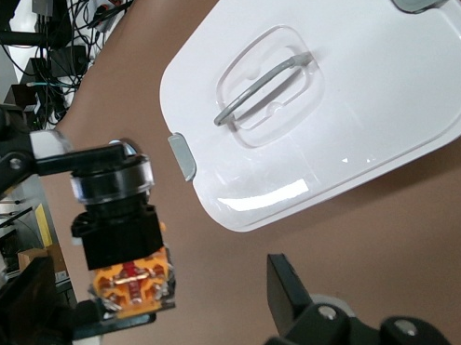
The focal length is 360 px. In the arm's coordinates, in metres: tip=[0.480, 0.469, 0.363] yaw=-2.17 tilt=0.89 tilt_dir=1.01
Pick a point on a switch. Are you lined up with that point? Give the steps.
Switch: at (123, 245)
Spot straight below the gripper: (161, 261)
Error right in the picture ≈ -0.005 m
Error up in the picture ≈ 0.011 m
Picture right, in the arm's axes = (cos(yaw), sin(yaw)) = (cos(-2.17), sin(-2.17)) = (-0.564, -0.826)
Picture up, in the arm's axes = (-sin(yaw), cos(yaw)) = (0.826, -0.564)
Move = error right · picture right + error up · picture up = -0.005 · (-0.564, -0.826) + 0.011 · (0.826, -0.564) = (0.012, -0.002) m
New position = tip + move = (0.480, 0.469) + (0.012, -0.002) = (0.492, 0.467) m
Length of the move = √(0.012² + (-0.002)²) = 0.012 m
Lined up (within 0.02 m)? 0.012 < 0.02, so yes
